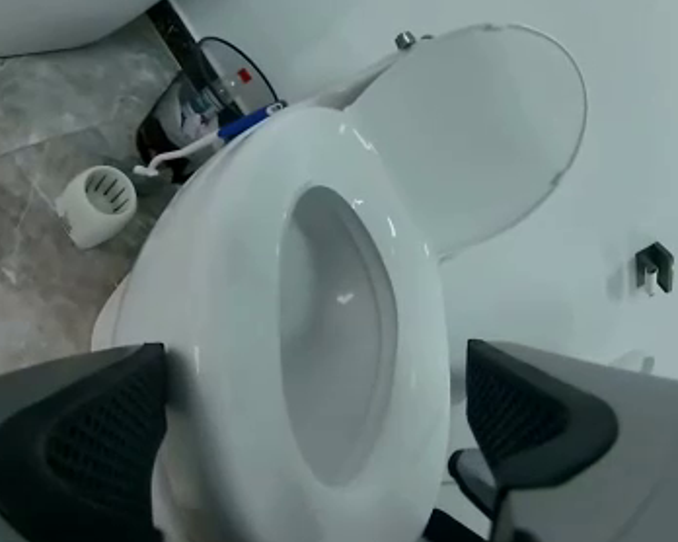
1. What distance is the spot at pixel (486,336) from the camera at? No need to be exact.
Roughly 107cm
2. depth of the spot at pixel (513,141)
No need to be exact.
Roughly 42cm
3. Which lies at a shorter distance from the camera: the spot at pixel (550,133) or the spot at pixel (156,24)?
The spot at pixel (550,133)
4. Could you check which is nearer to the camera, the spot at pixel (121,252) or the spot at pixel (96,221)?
The spot at pixel (96,221)
